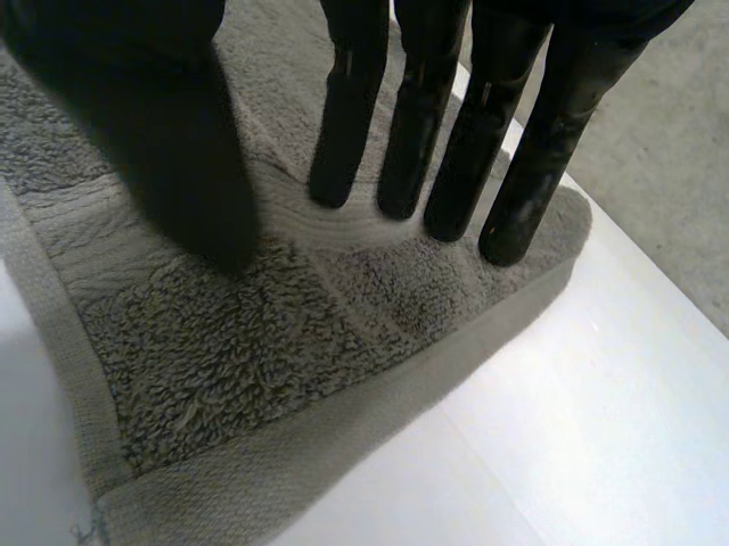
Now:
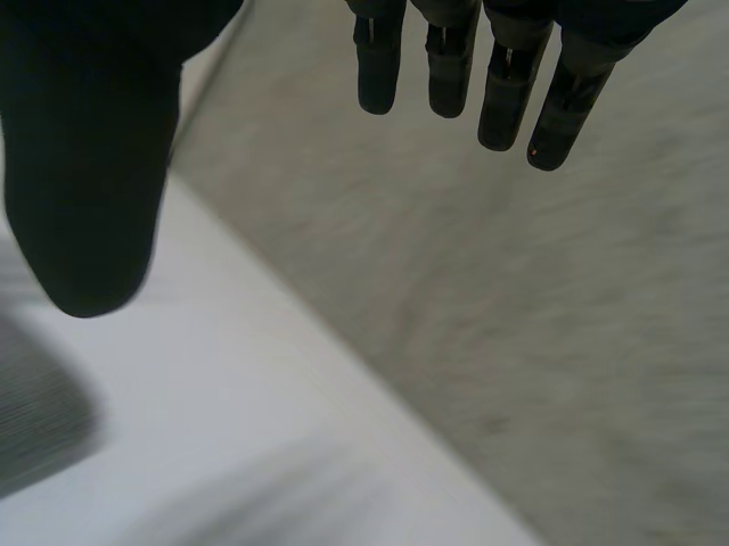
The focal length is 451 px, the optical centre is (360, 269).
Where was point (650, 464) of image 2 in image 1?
out of view
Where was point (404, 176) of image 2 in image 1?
out of view
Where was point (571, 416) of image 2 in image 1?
[678, 97]
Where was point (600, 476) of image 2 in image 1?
[693, 156]
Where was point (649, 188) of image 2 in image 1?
out of view
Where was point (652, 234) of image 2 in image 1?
out of view
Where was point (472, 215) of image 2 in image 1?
out of view
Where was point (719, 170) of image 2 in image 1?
out of view
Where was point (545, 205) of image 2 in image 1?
out of view
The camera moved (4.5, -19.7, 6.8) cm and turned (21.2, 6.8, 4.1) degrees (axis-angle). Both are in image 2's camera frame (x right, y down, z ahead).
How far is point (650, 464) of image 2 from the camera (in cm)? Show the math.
In image 1: out of view, so can't triangulate
Estimated depth ≈ 50.4 cm
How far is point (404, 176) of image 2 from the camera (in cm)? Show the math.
In image 1: out of view, so can't triangulate
Estimated depth ≈ 66.7 cm
